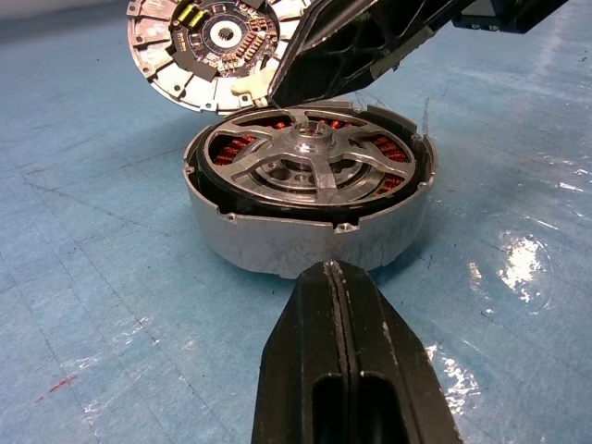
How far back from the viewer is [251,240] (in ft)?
0.38

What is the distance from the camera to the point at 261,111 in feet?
0.54

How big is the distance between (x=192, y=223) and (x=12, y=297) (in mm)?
71

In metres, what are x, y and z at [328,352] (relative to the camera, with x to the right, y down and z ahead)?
(0.006, 0.023, 0.064)

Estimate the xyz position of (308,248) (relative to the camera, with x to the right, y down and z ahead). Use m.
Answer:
(0.003, 0.007, 0.110)

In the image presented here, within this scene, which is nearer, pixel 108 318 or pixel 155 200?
pixel 108 318

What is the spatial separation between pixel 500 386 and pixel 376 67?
0.10 meters

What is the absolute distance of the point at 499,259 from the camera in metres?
0.14

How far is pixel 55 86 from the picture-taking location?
28.9 centimetres

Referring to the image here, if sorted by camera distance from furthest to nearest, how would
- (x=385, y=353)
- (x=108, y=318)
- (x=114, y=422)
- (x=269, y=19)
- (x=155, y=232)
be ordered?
(x=269, y=19), (x=155, y=232), (x=108, y=318), (x=114, y=422), (x=385, y=353)

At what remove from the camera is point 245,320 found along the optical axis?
4.81 inches

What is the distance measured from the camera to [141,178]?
187 mm

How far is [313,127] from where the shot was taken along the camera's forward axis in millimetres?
134

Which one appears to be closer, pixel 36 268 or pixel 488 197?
pixel 36 268

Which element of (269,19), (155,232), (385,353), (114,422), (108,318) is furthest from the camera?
(269,19)

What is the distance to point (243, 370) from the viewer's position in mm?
109

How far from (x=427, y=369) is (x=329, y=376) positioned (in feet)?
0.06

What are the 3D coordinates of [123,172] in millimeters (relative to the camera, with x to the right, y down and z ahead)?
(-92, -28, 192)

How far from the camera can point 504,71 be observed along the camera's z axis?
273 millimetres

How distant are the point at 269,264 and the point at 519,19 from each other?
11.9 cm

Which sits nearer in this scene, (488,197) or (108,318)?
(108,318)

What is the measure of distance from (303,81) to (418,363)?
0.09 metres

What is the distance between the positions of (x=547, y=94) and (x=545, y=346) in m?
0.20
